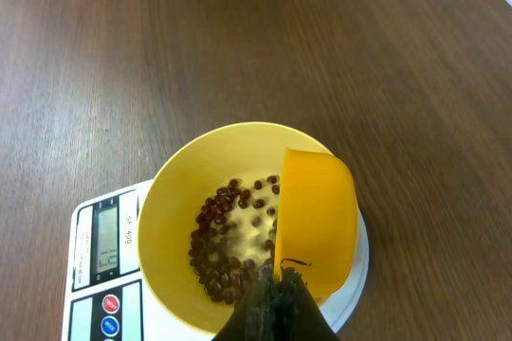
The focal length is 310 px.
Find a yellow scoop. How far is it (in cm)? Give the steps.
Position in the image: (318, 223)
Edges: (278, 225), (356, 230)
Size in the image = sqrt((356 - 278)^2 + (230 - 225)^2) = 78 px
Physical size ≈ 3.1 cm
Depth = focal length * physical size / size in the image = 310 * 3.1 / 78 = 12.3 cm
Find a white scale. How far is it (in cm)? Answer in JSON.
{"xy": [84, 313], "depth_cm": 21.3}
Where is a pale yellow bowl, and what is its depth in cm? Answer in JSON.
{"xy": [170, 218], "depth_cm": 19.1}
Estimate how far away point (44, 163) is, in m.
0.302
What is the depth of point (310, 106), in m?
0.308
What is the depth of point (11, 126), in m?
0.329
